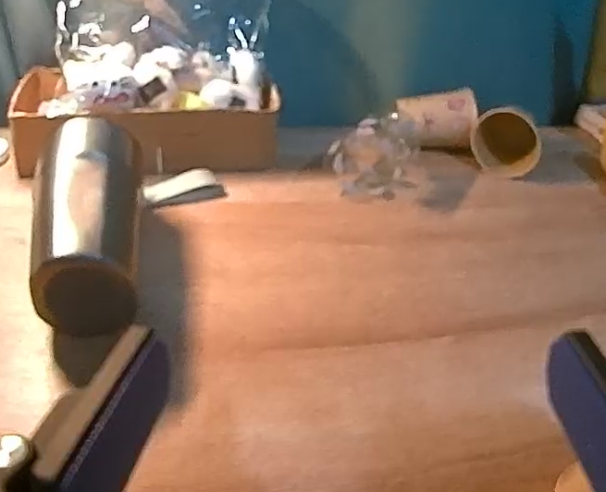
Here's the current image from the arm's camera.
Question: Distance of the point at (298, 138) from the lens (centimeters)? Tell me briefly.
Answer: The depth is 61.1 centimetres.

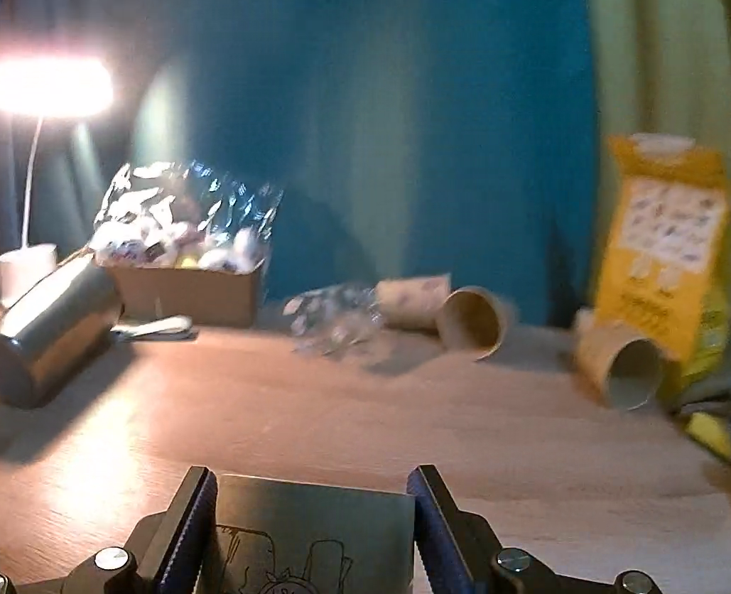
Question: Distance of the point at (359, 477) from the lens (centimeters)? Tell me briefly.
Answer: The depth is 25.0 centimetres.

